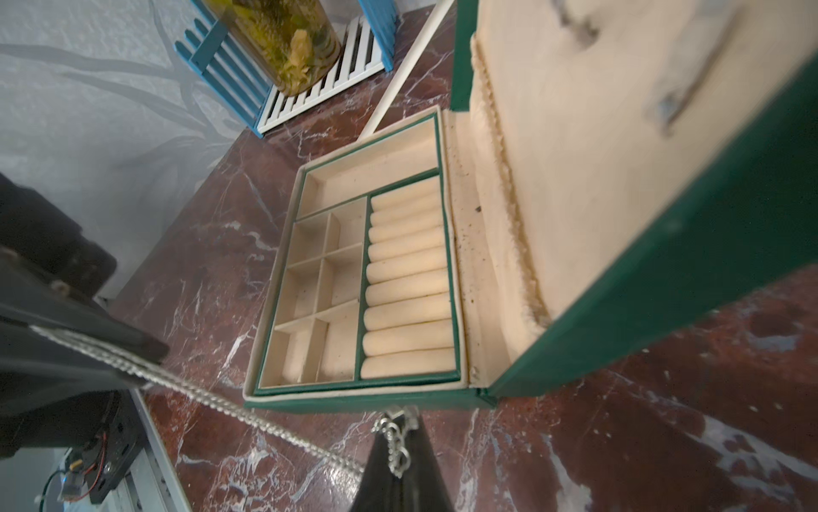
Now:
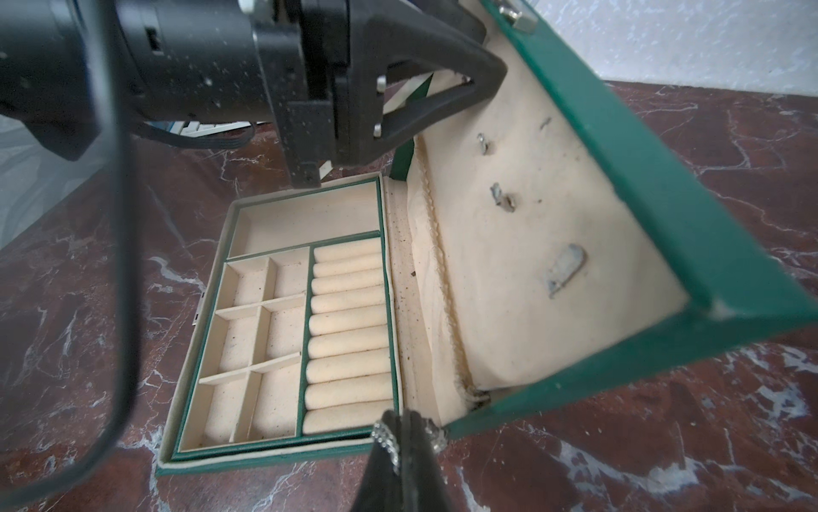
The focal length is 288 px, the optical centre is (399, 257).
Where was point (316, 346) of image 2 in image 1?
[373, 293]
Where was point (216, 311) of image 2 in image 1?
[287, 266]
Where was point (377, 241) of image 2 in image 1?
[436, 179]
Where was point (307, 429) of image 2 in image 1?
[364, 374]
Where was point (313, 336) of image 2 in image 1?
[371, 283]
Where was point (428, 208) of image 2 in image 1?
[490, 120]
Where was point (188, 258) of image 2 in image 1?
[274, 229]
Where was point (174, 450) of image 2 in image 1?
[255, 386]
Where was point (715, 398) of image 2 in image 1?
out of view
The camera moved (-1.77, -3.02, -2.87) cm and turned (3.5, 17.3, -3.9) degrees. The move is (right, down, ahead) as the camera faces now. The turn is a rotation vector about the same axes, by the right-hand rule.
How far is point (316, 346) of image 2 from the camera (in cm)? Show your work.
In image 1: (373, 293)
Lens distortion: small
Without the rotation = (373, 293) rotated by (-3.5, -17.3, 3.9) degrees = (276, 310)
Shift in x = 276 - 316 = -40 px
Pixels from centre = 276 - 399 = -123 px
Depth = (focal length * move right - pixels from centre * move ahead) / shift = (288 * (-1.77) - (-123) * (-2.87)) / (-40) = (-509.76 - 353.01) / (-40) = -862.77 / (-40) = 21.6 cm
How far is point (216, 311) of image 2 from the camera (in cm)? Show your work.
In image 1: (287, 266)
Lens distortion: small
Without the rotation = (287, 266) rotated by (-3.5, -17.3, 3.9) degrees = (168, 275)
Shift in x = 168 - 216 = -48 px
Pixels from centre = 168 - 399 = -231 px
Depth = (focal length * move right - pixels from centre * move ahead) / shift = (288 * (-1.77) - (-231) * (-2.87)) / (-48) = (-509.76 - 662.97) / (-48) = -1172.73 / (-48) = 24.4 cm
